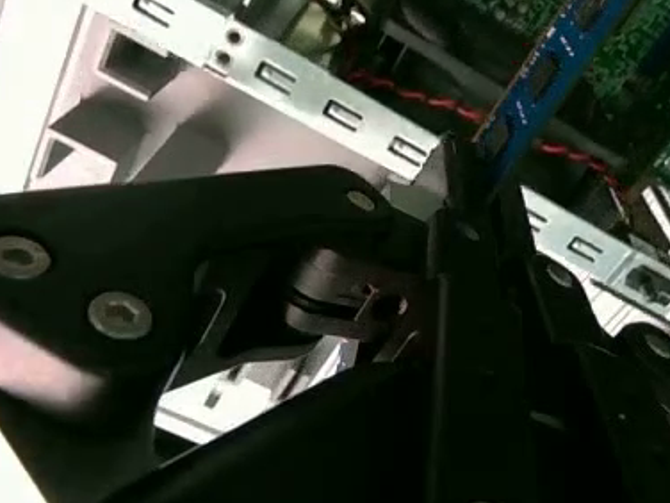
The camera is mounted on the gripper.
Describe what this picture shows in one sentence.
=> A black robotic gripper with metal bolts is holding a blue circuit board stick over an open computer case with a slotted metal frame, wires and green circuit boards.
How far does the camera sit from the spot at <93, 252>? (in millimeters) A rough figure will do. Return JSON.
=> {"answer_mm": 85}
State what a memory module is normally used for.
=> It is normally fitted in a computer to hold data temporarily while programs run.
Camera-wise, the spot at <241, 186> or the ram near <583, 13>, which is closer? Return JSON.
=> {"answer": "spot at <241, 186>"}
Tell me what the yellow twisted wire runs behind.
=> The twisted wire is red rather than yellow, and it passes behind the narrow circuit board.
